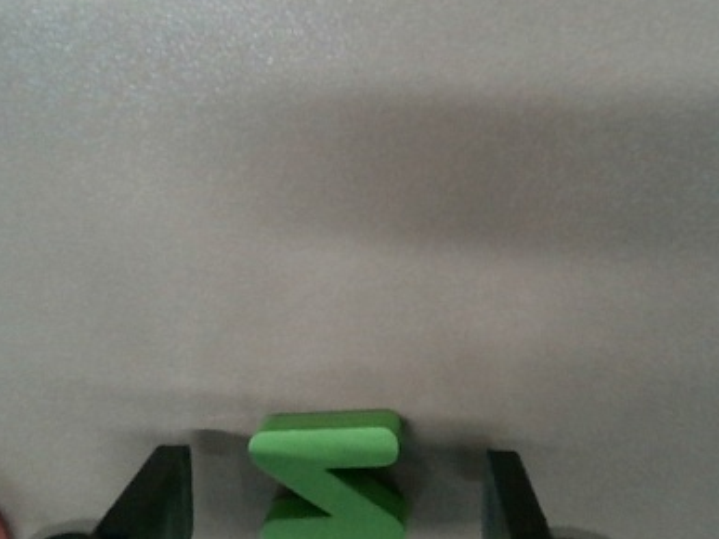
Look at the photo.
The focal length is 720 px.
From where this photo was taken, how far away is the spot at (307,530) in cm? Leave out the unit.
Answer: 15.8
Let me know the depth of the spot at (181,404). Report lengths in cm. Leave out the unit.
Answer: 16.1
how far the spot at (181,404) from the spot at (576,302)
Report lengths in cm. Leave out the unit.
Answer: 8.8
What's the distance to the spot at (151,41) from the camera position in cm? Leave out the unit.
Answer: 14.2
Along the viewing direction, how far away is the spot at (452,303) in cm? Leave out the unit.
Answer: 15.0
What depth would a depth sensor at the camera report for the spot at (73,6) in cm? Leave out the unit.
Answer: 14.1
